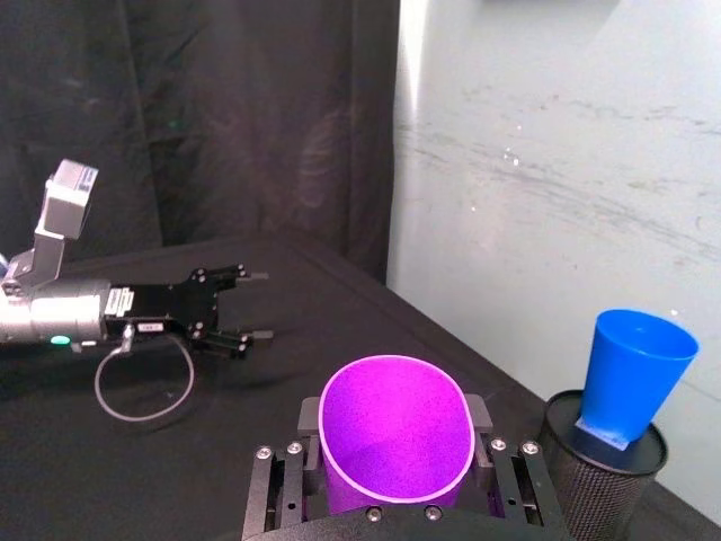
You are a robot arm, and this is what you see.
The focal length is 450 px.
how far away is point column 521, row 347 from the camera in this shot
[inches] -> It's about 34 inches away.
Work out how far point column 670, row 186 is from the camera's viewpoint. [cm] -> Maybe 58 centimetres.
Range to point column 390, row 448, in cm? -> Approximately 17 centimetres.
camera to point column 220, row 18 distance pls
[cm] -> Depth: 74 centimetres.
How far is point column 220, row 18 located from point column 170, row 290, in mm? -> Roughly 540 millimetres in a straight line.
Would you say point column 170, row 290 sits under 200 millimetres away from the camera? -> Nope
